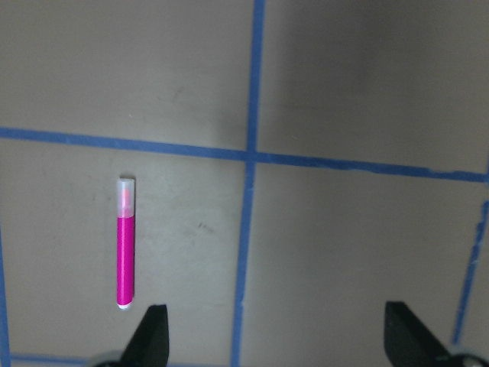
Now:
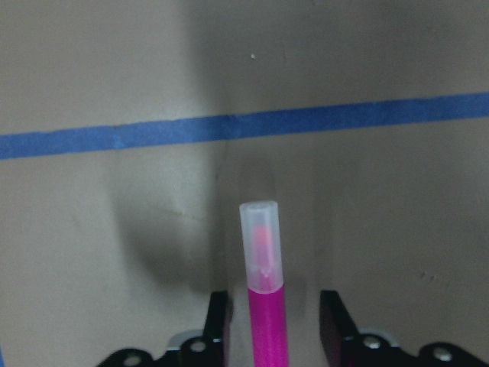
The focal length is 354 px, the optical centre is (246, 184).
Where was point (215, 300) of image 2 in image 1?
on the gripper
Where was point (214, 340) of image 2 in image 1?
on the gripper
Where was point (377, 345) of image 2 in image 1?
on the gripper
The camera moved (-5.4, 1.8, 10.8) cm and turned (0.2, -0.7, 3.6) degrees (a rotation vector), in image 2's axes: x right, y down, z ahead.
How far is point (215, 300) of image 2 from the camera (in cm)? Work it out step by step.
Match in image 1: it moves with the camera, so can't triangulate
Estimated depth ≈ 14.7 cm
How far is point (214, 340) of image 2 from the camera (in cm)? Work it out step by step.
Match in image 1: it moves with the camera, so can't triangulate
Estimated depth ≈ 11.6 cm
